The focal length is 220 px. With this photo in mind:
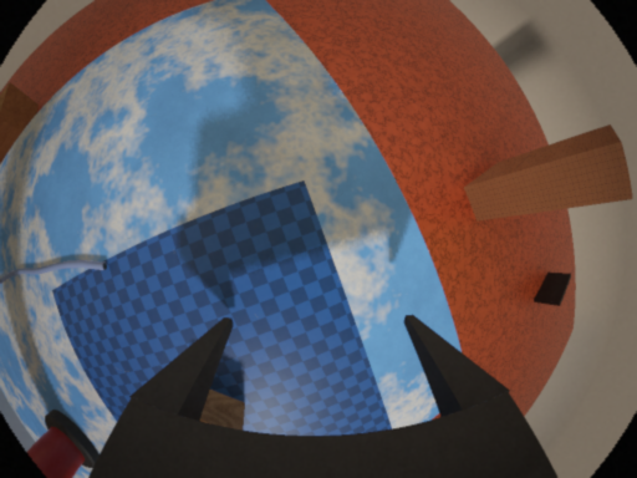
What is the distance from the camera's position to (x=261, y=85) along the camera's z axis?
149 mm

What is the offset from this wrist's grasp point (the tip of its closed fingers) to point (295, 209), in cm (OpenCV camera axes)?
(-1.6, -7.1, 2.2)

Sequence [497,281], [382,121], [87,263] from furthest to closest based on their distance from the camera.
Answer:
1. [497,281]
2. [382,121]
3. [87,263]

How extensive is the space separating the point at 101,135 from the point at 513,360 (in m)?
3.087

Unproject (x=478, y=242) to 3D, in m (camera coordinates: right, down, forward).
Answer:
(1.197, 0.023, 1.390)

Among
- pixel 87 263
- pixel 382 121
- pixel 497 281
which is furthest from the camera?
pixel 497 281

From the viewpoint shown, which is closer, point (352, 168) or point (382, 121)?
point (352, 168)

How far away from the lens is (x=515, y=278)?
1527mm

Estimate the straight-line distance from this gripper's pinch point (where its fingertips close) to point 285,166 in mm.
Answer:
107

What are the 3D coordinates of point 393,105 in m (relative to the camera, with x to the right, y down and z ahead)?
(0.507, -0.900, 1.271)

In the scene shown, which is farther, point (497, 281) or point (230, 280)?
point (497, 281)

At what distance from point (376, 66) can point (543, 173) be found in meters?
1.312

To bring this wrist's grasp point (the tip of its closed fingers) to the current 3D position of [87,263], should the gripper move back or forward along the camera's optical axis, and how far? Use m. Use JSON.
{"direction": "back", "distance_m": 0.022}

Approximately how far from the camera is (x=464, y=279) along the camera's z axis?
134.2 cm

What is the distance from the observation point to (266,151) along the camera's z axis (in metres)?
0.148

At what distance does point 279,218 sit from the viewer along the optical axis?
0.148 meters

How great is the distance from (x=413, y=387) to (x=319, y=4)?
2442mm

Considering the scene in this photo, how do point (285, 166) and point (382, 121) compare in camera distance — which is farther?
point (382, 121)

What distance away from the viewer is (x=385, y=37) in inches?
51.95

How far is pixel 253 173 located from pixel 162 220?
0.239 feet

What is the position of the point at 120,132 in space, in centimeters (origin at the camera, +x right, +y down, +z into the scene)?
(-16.5, -8.9, 12.0)

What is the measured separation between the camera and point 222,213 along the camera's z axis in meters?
0.140

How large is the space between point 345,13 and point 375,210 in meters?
2.258

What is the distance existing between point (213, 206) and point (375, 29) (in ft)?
7.278

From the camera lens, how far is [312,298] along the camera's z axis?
0.151 meters

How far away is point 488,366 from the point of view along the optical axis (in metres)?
1.428

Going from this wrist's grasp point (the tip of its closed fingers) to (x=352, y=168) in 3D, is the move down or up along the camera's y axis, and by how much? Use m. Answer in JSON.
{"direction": "up", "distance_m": 0.104}
